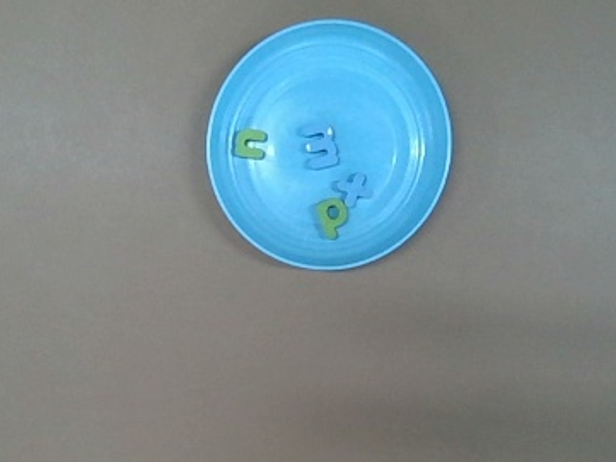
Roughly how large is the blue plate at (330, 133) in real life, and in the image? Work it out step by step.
Physical span: about 19.8 cm
Edge pixels: (329, 21), (329, 268)
Apparent span = 268 - 21 = 247 px
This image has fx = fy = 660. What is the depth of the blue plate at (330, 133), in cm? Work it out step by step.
Distance = focal length * physical span / apparent span = 660 * 19.8 / 247 = 52.9 cm
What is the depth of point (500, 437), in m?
0.604
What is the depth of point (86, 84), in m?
0.560
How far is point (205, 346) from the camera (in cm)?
59.8
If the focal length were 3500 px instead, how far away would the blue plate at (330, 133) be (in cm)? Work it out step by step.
Distance = focal length * physical span / apparent span = 3500 * 19.8 / 247 = 280.6 cm
